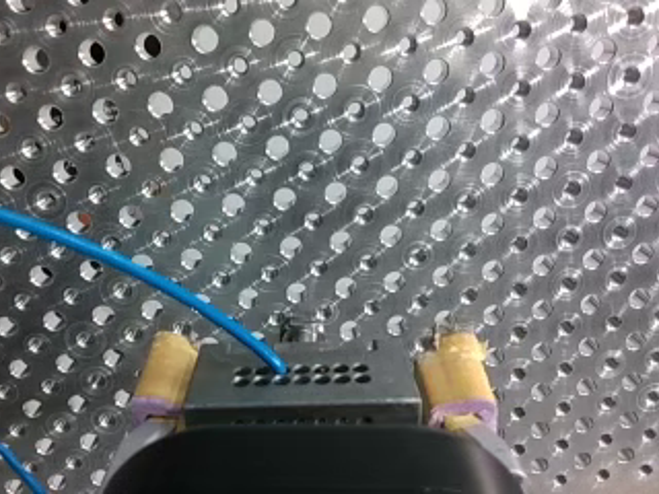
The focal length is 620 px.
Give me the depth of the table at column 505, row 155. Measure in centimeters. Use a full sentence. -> The depth of the table at column 505, row 155 is 23.8 cm.
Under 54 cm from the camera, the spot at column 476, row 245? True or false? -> true
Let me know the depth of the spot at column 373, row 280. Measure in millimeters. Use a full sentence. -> The camera is separated from the spot at column 373, row 280 by 252 mm.
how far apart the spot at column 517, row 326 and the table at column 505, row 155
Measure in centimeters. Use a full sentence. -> Measured in 3D, the distance from the spot at column 517, row 326 to the table at column 505, row 155 is 7.3 cm.
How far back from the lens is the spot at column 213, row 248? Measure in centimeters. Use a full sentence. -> The camera sees the spot at column 213, row 248 at a depth of 24.3 cm.
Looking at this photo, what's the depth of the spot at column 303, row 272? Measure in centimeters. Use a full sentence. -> Looking through the camera, the spot at column 303, row 272 is about 24.9 cm away.
